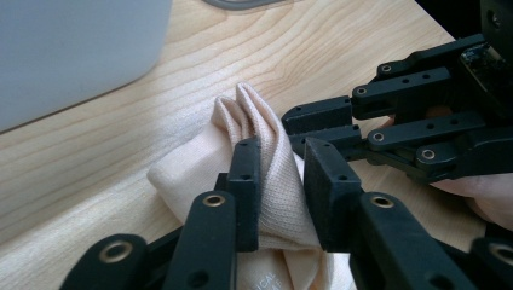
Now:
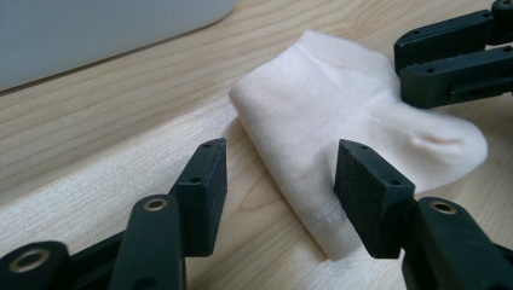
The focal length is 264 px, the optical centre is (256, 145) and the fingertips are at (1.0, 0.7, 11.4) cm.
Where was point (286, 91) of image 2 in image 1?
[205, 168]
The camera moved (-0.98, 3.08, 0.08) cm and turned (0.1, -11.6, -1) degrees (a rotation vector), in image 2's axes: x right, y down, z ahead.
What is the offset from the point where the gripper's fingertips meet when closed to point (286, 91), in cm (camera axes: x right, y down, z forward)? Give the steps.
In image 1: (205, 168)
Lens distortion: small
Without the rotation = (205, 168) rotated by (-0.1, 11.6, 1) degrees = (259, 168)
Disparity in y = 168 - 91 = 77 px
Pixels from centre = 168 - 145 = 23 px
Depth = (focal length * move down - pixels from centre * move ahead) / disparity = (264 * 3.08 - 23 * 0.08) / 77 = (813.12 - 1.84) / 77 = 811.28 / 77 = 10.5 cm
Right of the camera = (x - centre x) * depth / focal length = (286 - 256) * 10.5 / 264 = 1.2 cm
Down from the camera = (y - centre y) * depth / focal length = (91 - 145) * 10.5 / 264 = -2.1 cm
Offset = (right, down, depth) - fingertips = (1.2, -2.1, 10.5) - (1.0, 0.7, 11.4) = (0.2, -2.8, -0.9) cm
Is that point where the fingertips would close? no
